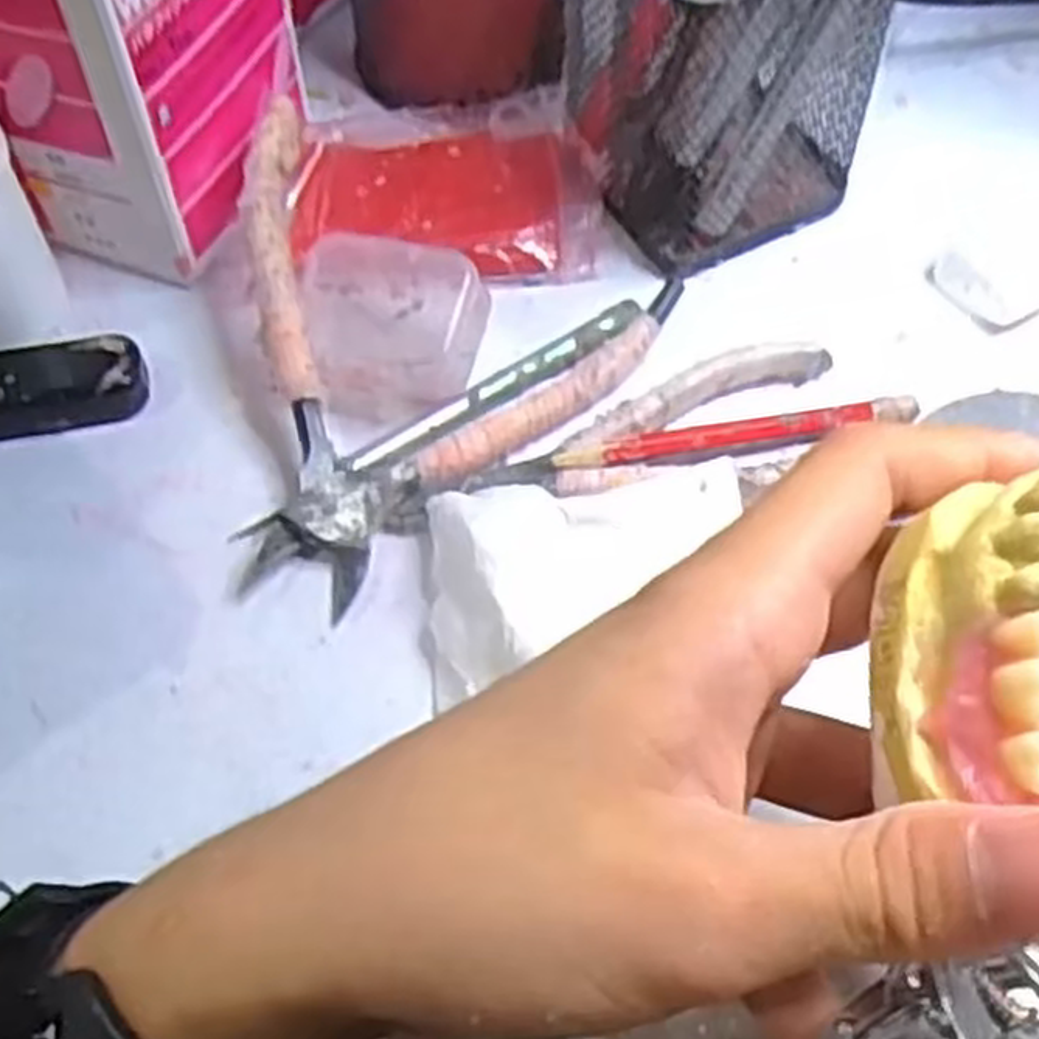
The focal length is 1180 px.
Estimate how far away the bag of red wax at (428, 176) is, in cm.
37.9
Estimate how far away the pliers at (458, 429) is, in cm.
32.9
